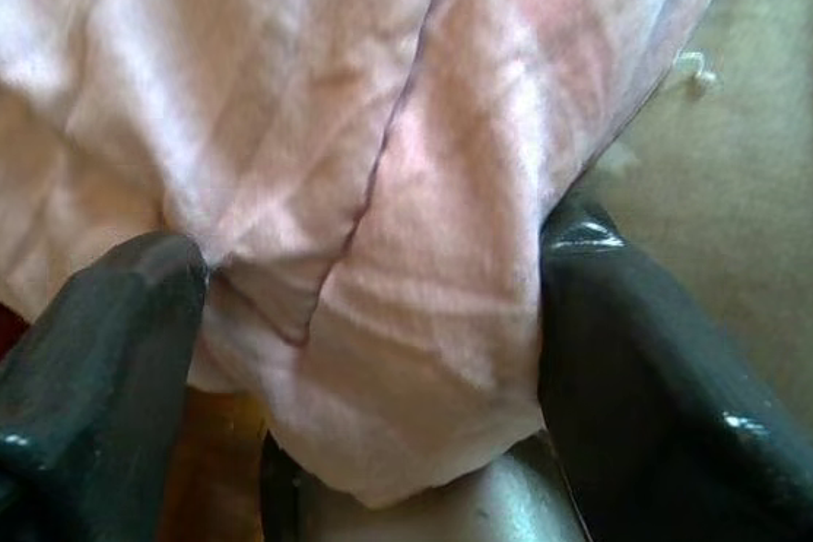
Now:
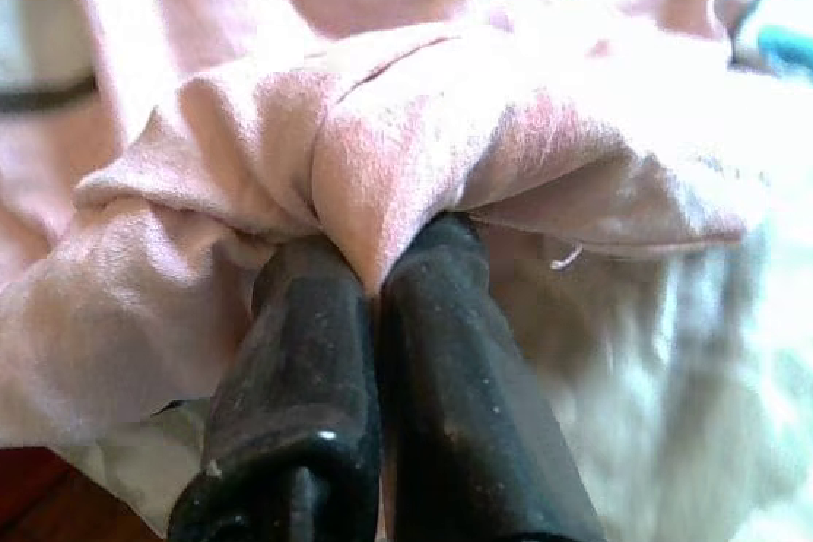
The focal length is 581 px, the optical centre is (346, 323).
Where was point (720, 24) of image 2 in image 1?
out of view
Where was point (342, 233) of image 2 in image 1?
moved
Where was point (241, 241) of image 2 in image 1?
moved
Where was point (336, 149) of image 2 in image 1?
moved
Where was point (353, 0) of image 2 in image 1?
out of view
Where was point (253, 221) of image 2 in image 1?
moved
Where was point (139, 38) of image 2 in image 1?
out of view
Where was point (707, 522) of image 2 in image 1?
out of view
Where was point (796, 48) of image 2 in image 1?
out of view
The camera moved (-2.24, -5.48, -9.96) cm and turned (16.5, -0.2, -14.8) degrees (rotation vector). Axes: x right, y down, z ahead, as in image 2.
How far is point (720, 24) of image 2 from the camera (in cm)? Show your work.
In image 1: out of view, so can't triangulate
Estimated depth ~ 21.1 cm
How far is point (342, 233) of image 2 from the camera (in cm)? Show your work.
In image 1: it moved, so can't triangulate
Estimated depth ~ 7.6 cm
